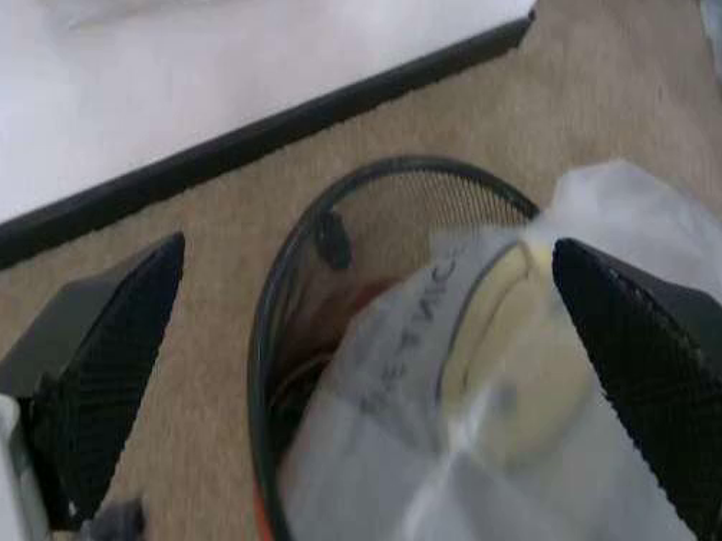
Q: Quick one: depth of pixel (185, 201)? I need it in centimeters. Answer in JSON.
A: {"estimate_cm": 52.0}
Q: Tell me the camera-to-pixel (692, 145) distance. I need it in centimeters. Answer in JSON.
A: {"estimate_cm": 83.4}
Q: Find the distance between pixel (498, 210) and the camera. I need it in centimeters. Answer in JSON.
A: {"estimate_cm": 32.0}
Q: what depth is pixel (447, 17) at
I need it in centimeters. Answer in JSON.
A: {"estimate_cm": 60.6}
